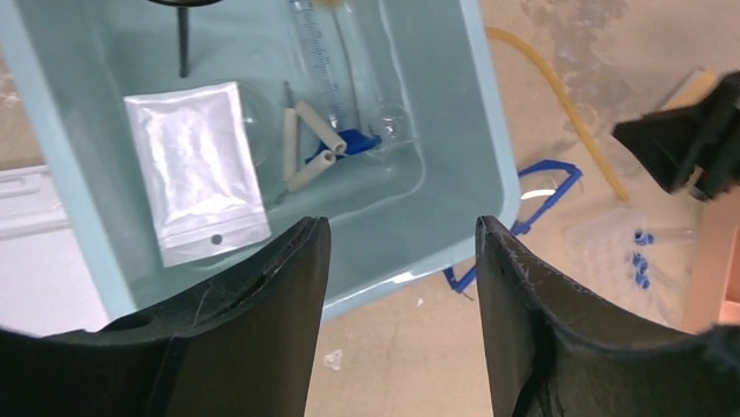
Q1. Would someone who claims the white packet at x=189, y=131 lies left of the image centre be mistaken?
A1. no

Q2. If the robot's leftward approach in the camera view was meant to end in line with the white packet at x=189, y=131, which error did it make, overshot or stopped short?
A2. stopped short

